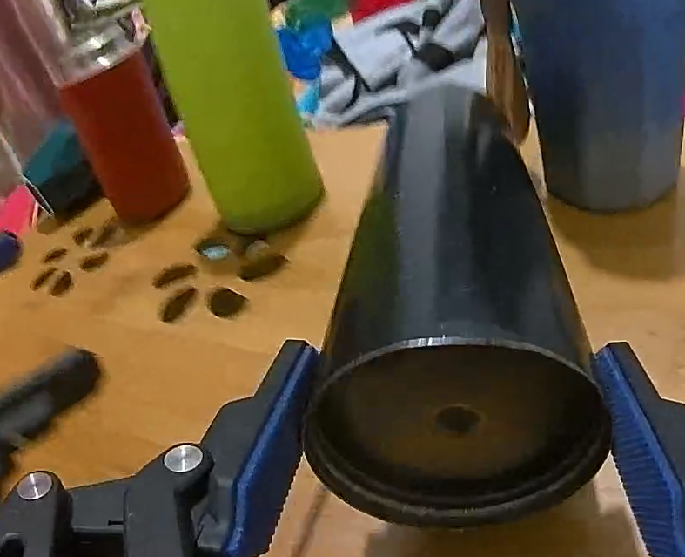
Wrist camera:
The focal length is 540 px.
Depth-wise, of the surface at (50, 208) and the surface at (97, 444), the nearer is the surface at (97, 444).
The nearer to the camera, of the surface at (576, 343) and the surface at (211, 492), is the surface at (211, 492).
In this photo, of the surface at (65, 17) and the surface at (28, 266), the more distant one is the surface at (65, 17).
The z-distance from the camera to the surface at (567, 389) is 99 mm.
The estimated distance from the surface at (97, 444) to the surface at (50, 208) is 244 mm.
